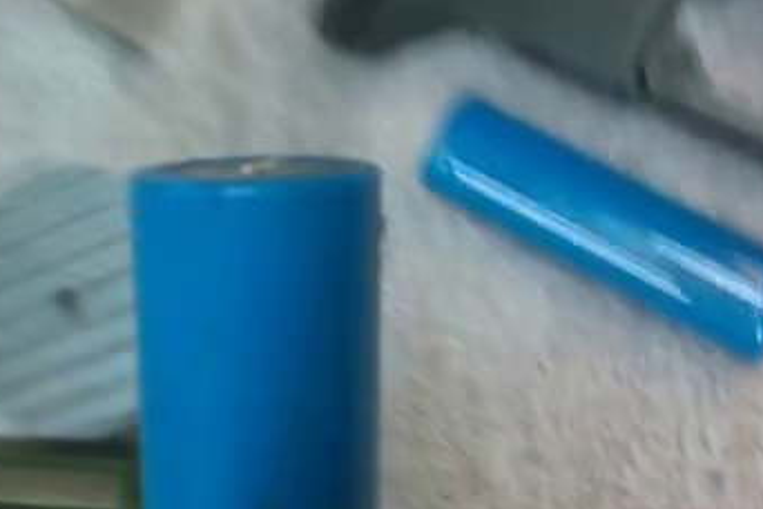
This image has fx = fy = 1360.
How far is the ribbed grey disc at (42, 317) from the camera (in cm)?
23.9
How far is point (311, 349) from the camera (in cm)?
7.4
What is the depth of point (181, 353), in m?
0.07
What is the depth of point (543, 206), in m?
0.23
